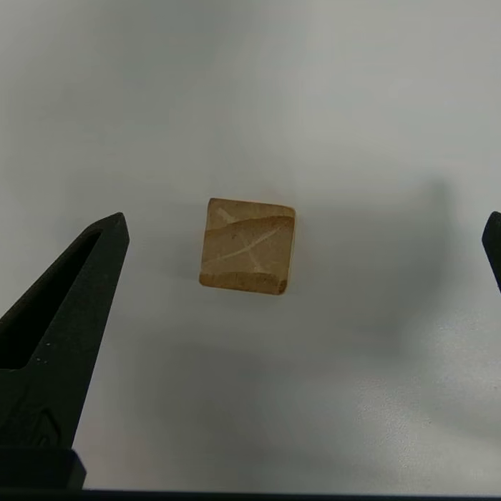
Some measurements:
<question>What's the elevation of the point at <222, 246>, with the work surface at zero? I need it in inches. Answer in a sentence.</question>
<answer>It's 1.3 in up.</answer>
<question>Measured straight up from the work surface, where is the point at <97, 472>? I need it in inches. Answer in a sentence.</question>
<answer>Its height is 0.0 in.</answer>
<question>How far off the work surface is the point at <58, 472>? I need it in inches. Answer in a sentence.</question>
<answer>It's 4.2 in up.</answer>
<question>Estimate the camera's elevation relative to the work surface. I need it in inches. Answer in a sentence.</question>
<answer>The camera is at 6.3 in.</answer>
